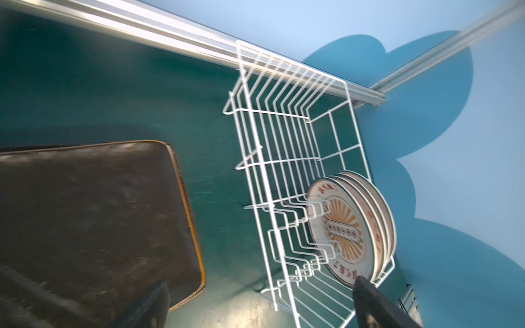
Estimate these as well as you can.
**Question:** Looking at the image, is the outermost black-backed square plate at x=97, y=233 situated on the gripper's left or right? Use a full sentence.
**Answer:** With the gripper as reference, the outermost black-backed square plate sits to the left.

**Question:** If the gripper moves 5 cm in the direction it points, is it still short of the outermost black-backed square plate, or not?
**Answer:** yes

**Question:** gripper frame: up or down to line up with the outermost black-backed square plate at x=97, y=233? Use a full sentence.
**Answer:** To aim directly at the outermost black-backed square plate at x=97, y=233, the end effector must shift, in its own frame, down.

